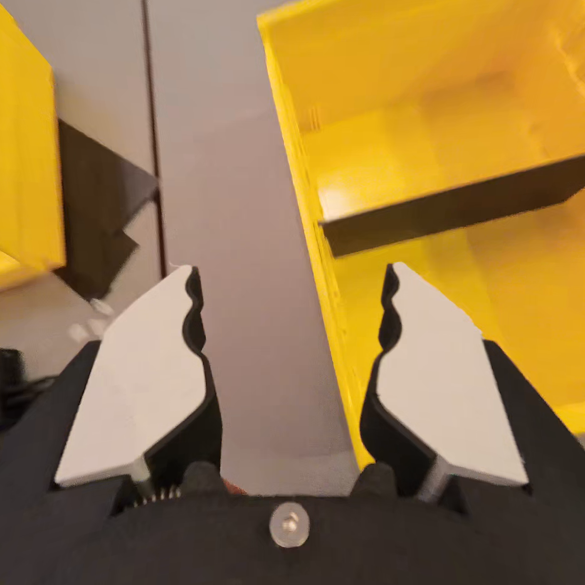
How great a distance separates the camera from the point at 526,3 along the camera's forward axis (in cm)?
23.6

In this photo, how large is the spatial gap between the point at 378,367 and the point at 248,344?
20.9 centimetres

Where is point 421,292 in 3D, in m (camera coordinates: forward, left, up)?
(0.106, -0.041, 0.000)

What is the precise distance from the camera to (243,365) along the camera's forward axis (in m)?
0.276

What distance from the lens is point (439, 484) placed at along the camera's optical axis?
0.061 metres

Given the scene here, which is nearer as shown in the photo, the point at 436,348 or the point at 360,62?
the point at 436,348

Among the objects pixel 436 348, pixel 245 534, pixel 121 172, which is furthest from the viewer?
pixel 121 172

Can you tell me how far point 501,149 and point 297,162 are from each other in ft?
0.625

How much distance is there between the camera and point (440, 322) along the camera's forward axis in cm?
9.3

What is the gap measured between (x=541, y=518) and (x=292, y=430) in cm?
22.1

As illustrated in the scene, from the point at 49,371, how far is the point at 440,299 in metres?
0.351

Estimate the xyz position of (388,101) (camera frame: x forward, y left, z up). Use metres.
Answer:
(0.300, -0.086, 0.171)

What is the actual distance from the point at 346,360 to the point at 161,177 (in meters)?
0.265

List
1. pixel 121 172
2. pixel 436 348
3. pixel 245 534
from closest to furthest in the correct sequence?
pixel 245 534 → pixel 436 348 → pixel 121 172

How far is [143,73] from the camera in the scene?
377 millimetres

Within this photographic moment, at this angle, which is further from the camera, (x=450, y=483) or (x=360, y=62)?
(x=360, y=62)

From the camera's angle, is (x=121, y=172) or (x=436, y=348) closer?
(x=436, y=348)

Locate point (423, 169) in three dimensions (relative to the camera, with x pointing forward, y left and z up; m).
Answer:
(0.284, -0.111, 0.104)

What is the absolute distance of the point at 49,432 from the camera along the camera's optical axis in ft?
0.215

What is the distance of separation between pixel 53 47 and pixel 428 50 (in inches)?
17.22

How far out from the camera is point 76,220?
0.347 m

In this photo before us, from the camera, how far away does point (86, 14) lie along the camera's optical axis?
0.410m

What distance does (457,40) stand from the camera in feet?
0.861
